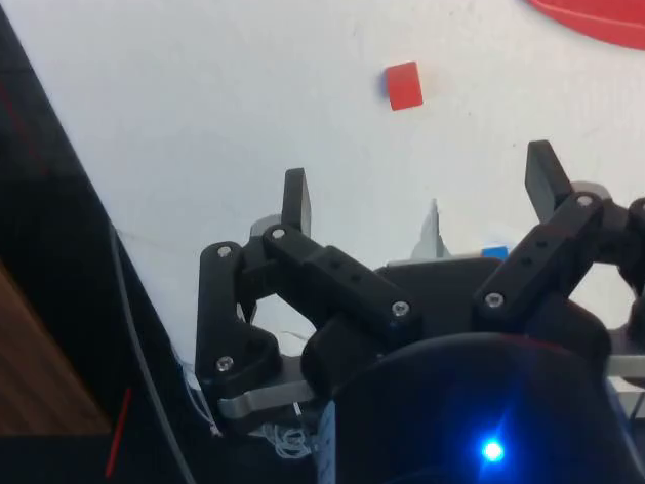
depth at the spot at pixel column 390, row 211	70.6 cm.
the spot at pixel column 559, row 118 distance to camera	61.2 cm.
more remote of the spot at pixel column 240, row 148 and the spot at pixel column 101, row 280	The spot at pixel column 101, row 280.
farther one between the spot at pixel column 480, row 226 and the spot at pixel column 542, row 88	The spot at pixel column 480, row 226.
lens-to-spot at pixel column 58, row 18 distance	56.2 cm.
